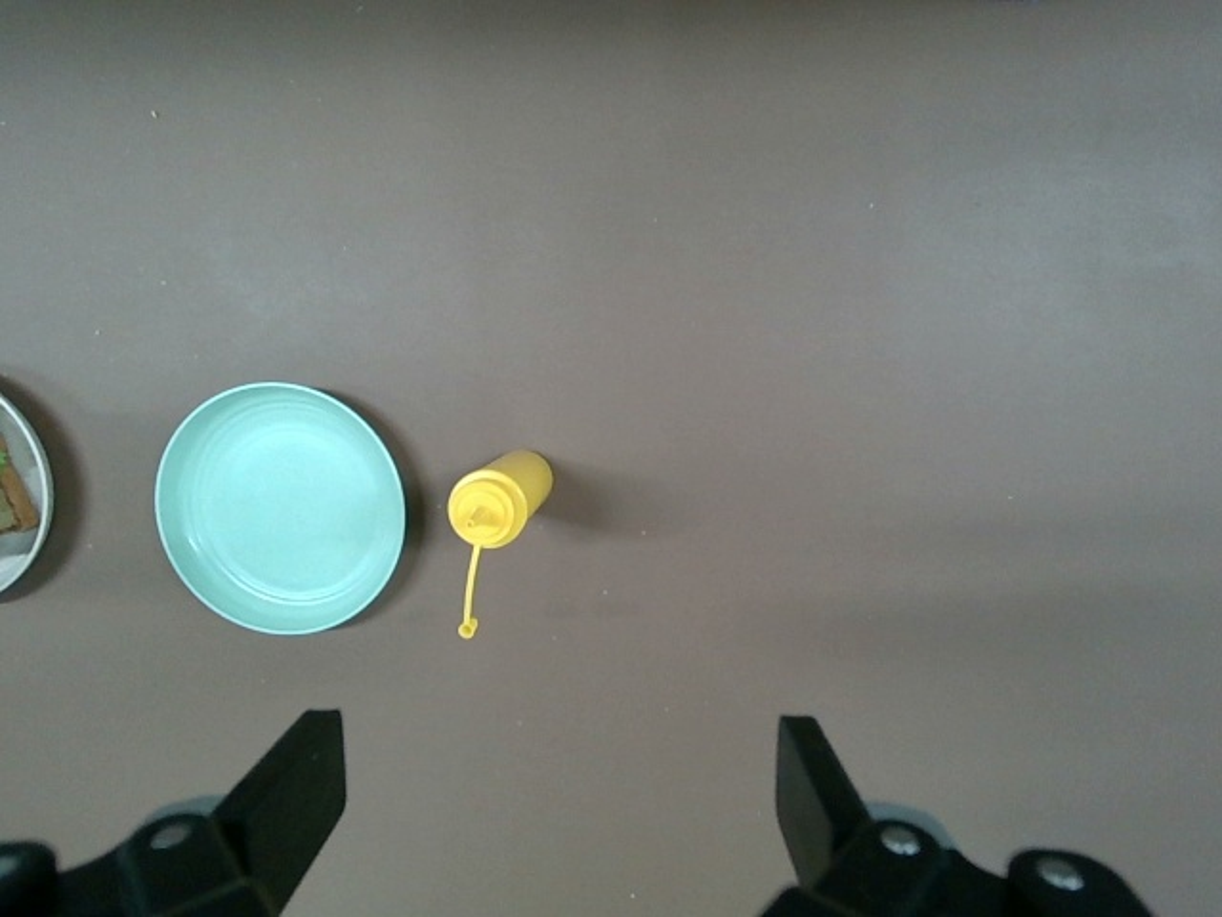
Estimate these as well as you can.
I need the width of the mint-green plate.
~19.7 cm
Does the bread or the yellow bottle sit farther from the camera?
The bread
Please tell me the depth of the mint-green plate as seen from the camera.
~58.6 cm
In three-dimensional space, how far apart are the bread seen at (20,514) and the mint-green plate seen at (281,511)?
~21.2 cm
